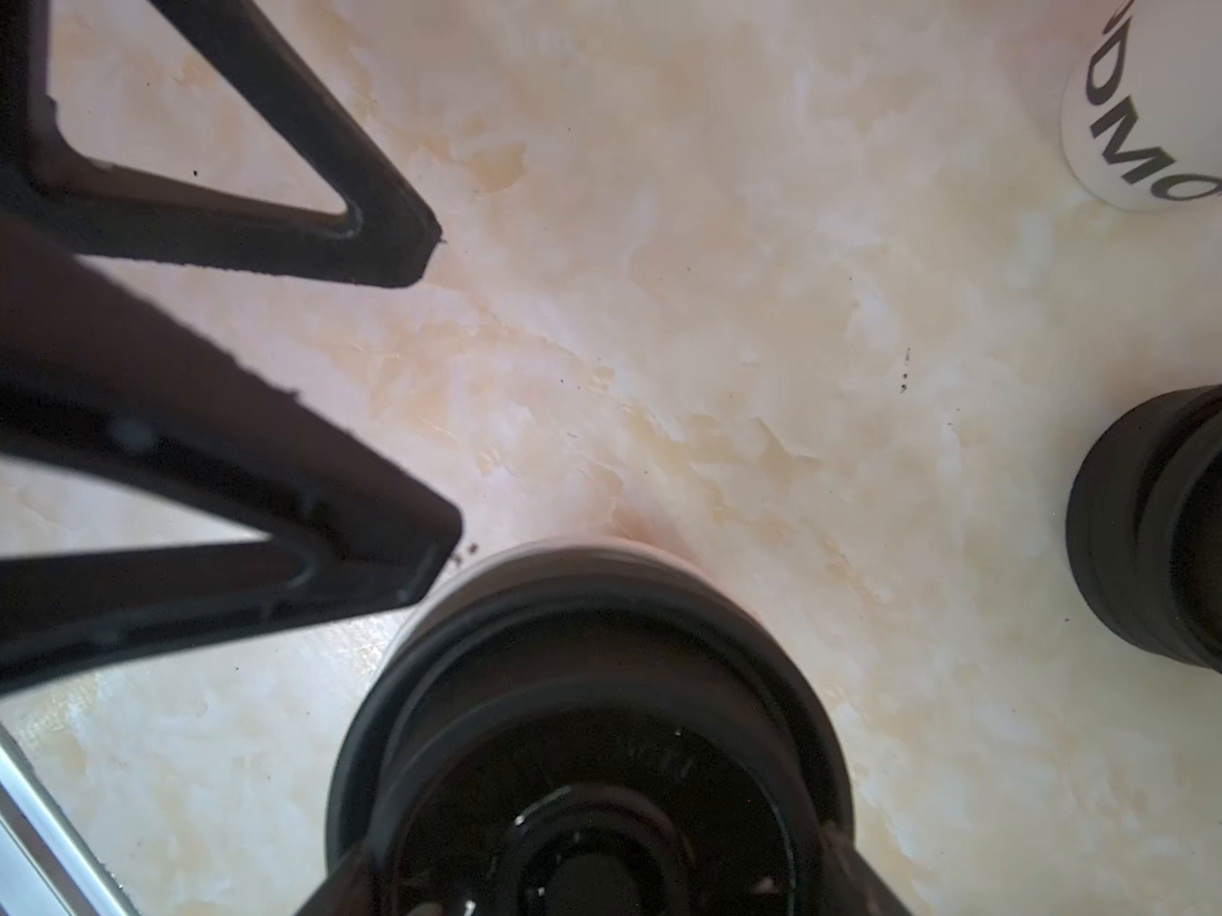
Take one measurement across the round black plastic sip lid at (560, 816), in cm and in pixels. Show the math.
Real size ≈ 8.5 cm
Edges: (329, 816), (850, 816)
Size in pixels = 850 - 329 = 521 px
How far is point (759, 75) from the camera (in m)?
0.214
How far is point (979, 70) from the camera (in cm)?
21.1
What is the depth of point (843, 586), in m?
0.222
